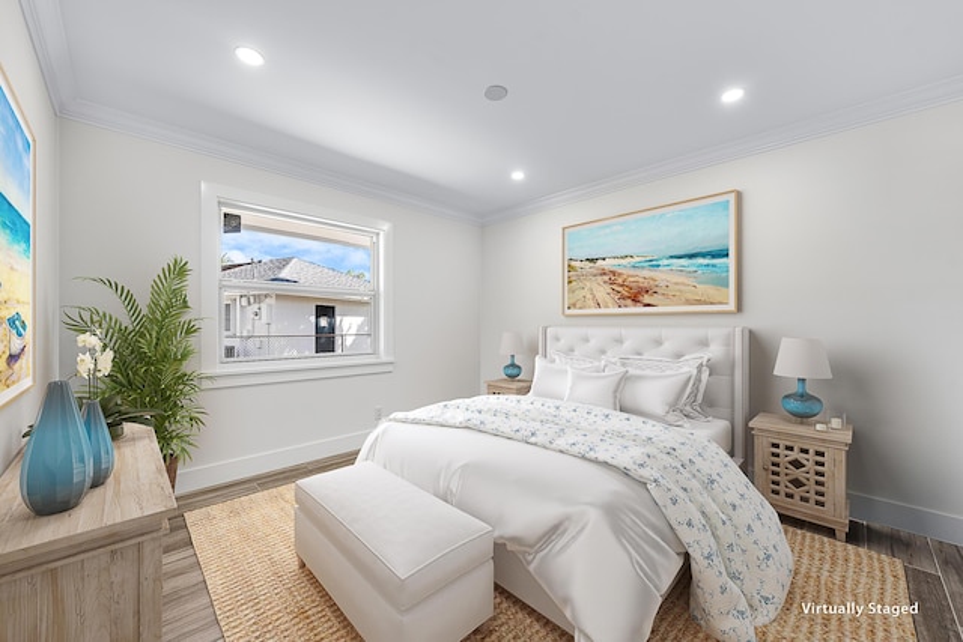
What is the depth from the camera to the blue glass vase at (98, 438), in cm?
137.7
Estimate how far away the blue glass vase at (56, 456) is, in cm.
113.4
